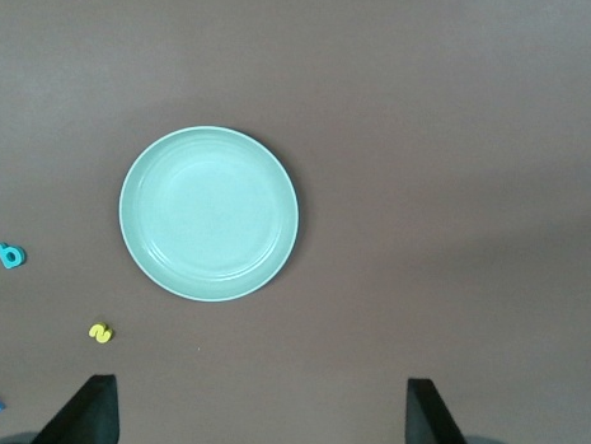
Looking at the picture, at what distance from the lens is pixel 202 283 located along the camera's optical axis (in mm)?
577

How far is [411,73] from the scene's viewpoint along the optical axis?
53.1cm

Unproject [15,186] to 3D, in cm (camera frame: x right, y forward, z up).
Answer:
(-32.4, 56.8, 4.1)

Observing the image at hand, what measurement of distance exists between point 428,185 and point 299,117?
16.6 centimetres

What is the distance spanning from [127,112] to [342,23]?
10.05 inches

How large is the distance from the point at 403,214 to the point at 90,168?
0.362m

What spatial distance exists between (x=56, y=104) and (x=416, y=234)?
0.433m

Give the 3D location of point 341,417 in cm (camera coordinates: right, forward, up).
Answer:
(5.8, 62.9, -24.9)

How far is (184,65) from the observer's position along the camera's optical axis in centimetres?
53.3

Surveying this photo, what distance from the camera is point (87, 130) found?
551 mm

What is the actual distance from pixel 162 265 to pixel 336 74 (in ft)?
0.960

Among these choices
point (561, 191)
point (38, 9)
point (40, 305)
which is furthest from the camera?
point (40, 305)

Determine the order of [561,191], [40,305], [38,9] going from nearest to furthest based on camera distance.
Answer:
1. [38,9]
2. [561,191]
3. [40,305]

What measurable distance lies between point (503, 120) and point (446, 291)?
208 mm

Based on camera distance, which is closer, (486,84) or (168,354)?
(486,84)

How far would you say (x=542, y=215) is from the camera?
0.564m

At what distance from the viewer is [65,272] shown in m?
0.591

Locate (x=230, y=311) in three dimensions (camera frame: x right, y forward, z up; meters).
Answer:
(-0.078, 0.598, -0.107)

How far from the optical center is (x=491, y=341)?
1.973ft

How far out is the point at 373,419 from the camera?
62.8 cm

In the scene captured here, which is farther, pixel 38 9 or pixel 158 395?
pixel 158 395

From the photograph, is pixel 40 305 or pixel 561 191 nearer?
pixel 561 191

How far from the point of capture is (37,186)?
56.7 cm
